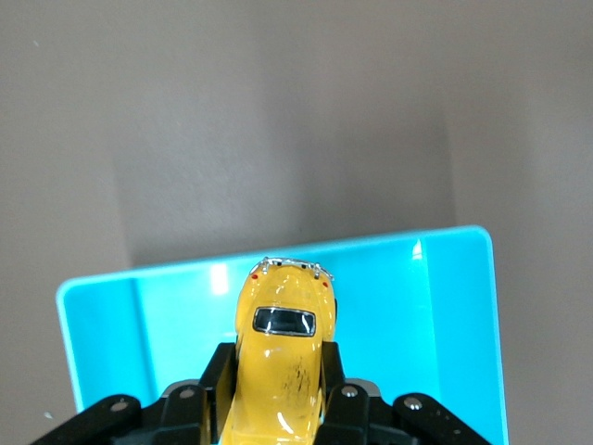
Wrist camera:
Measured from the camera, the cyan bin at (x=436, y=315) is 34.8 centimeters away.
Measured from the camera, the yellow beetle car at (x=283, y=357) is 13.9 centimeters away.
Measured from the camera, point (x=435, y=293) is 34.4 centimeters away.
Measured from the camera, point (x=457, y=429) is 9.6 centimeters away.
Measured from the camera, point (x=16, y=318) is 33.9 centimeters away.
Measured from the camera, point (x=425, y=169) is 34.9 centimeters away.
